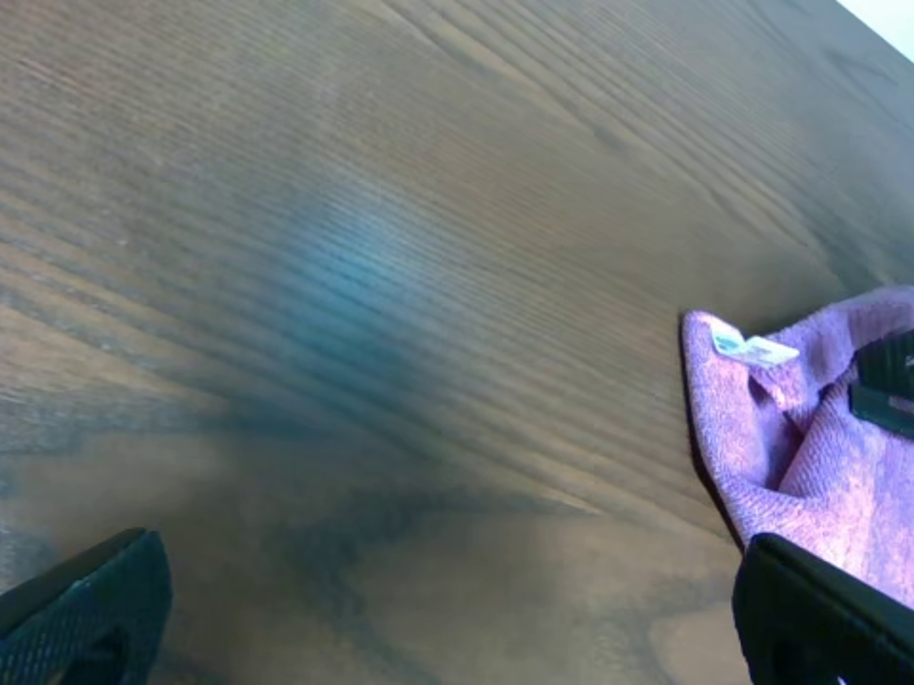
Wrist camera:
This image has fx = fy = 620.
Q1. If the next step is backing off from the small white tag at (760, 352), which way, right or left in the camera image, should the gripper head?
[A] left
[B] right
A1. A

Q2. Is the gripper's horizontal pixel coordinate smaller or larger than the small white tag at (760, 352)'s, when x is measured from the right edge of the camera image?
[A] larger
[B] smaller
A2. A

